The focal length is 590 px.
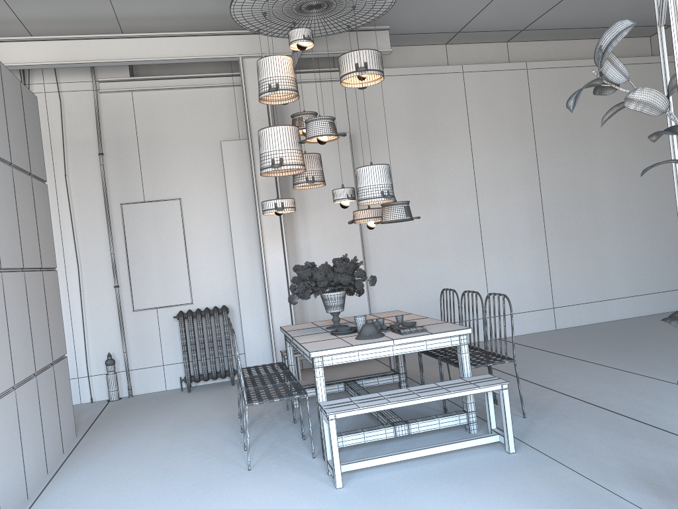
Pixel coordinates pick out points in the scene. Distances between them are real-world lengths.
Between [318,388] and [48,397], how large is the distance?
7.70 ft

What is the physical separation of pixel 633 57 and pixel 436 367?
574 cm

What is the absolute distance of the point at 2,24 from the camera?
636 centimetres

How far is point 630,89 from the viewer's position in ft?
28.8

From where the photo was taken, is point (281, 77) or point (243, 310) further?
point (243, 310)

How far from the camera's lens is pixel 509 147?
835 cm

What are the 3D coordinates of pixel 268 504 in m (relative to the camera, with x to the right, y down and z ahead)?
(-0.43, 1.51, 3.56)

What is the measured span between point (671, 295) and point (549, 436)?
5.93 meters

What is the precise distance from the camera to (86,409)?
22.1 ft

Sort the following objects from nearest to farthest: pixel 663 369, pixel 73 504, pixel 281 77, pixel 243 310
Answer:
pixel 73 504 < pixel 281 77 < pixel 663 369 < pixel 243 310

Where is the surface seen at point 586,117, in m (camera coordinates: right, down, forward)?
(3.63, -2.01, 8.62)

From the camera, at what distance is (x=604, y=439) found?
398cm

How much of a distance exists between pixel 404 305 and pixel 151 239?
341 centimetres

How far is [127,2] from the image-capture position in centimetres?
619

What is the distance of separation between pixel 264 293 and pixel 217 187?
4.84 ft

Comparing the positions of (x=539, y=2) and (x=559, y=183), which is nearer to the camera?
(x=539, y=2)

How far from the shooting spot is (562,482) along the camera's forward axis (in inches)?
134

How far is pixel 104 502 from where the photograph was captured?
12.7ft

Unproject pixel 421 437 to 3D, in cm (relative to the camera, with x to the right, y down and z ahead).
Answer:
(62, 139, 444)

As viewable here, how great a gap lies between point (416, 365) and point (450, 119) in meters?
3.44

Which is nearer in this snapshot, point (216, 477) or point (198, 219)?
point (216, 477)

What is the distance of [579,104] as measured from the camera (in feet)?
28.2

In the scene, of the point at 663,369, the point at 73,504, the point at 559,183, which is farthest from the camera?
the point at 559,183
